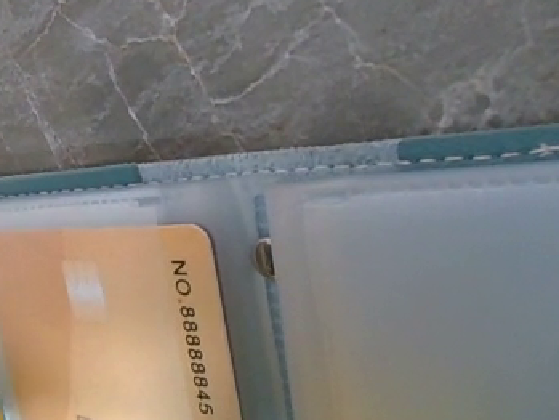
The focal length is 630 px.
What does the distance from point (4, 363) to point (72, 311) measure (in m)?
0.026

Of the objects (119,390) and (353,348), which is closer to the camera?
(353,348)

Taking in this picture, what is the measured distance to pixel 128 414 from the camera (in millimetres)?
103

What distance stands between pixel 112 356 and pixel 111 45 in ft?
0.167

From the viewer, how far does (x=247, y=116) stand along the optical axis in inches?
3.58

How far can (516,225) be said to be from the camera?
0.218ft

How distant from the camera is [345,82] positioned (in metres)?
0.082

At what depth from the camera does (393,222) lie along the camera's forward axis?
0.073m

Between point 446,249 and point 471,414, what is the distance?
20 mm

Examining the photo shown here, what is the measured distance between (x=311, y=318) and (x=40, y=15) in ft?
0.232

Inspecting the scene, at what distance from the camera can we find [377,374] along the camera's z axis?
3.06 inches

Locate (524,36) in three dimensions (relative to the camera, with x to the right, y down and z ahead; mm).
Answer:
(27, -19, 71)

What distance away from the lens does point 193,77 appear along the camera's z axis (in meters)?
0.094

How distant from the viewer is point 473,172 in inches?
2.74

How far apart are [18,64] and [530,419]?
3.94 inches

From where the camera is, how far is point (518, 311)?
0.068 m

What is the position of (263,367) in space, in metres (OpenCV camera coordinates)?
(-0.002, 0.022, 0.088)

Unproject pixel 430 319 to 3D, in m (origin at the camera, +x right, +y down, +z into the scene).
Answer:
(0.017, 0.013, 0.073)

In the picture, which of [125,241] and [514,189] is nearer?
[514,189]

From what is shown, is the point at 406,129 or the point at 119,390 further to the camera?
the point at 119,390
